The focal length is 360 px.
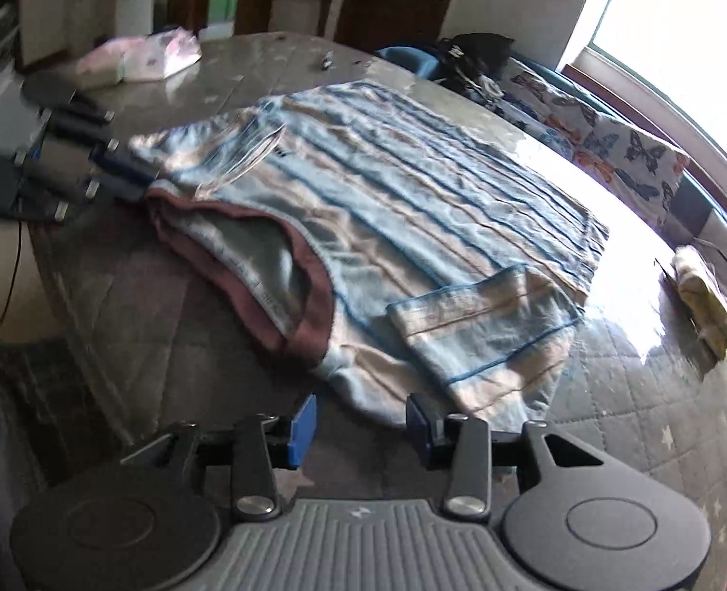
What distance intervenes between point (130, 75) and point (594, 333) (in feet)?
2.283

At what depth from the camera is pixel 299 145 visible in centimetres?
33.7

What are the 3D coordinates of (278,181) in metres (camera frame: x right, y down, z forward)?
(-0.070, -0.095, 0.281)

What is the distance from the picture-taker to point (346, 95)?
44.5cm

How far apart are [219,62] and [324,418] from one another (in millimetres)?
611

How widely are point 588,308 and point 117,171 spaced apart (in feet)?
1.337

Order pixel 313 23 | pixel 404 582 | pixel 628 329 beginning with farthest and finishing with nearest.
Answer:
pixel 313 23, pixel 628 329, pixel 404 582

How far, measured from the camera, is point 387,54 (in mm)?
1357

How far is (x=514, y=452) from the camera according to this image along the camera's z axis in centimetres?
8.2

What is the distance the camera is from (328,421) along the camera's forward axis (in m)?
0.175

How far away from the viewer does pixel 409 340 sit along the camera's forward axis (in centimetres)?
20.9

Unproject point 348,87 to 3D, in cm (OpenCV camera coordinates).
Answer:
(-2.1, -30.8, 46.6)

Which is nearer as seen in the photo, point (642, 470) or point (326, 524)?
point (326, 524)

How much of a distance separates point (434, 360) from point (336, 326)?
6.1 cm

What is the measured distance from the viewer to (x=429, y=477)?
6.52 inches

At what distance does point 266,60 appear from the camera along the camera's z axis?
523mm

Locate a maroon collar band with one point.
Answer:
(308, 288)

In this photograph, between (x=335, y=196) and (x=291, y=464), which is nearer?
(x=291, y=464)
